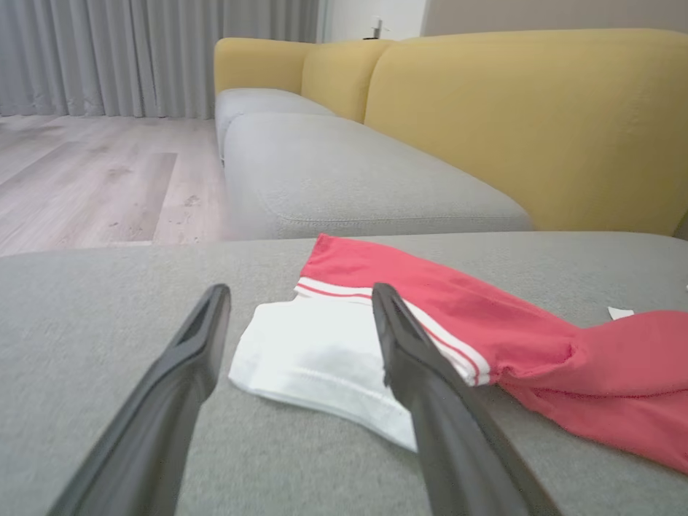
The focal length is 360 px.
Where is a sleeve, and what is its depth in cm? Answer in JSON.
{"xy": [315, 356], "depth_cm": 21.6}
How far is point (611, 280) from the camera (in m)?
0.373
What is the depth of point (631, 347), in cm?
24.4
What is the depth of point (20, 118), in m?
2.833
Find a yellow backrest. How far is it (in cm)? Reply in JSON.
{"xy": [548, 130], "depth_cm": 71.9}
